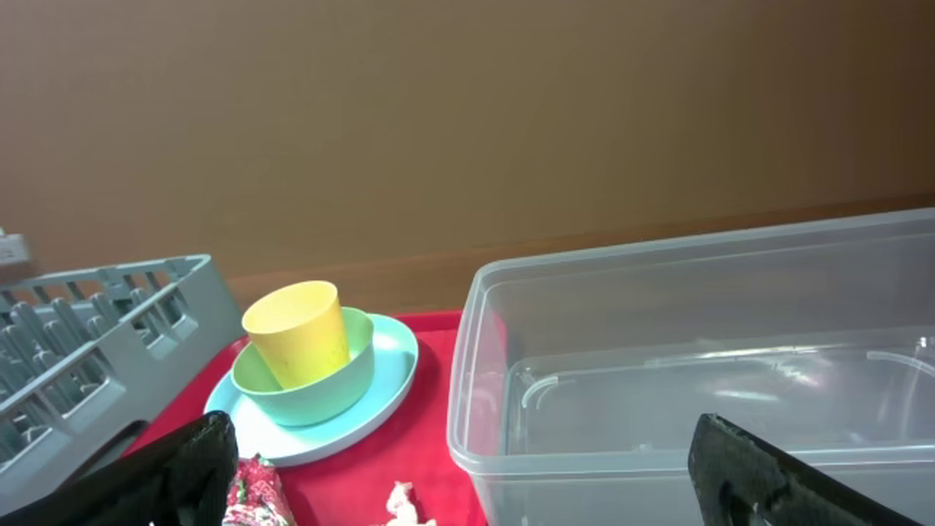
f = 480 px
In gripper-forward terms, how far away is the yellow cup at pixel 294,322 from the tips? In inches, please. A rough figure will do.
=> 9
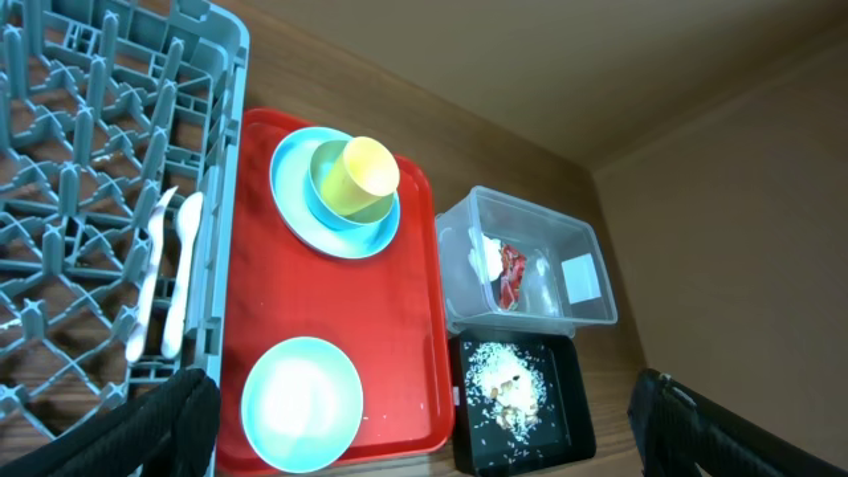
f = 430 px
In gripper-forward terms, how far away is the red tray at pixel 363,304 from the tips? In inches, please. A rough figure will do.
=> 14
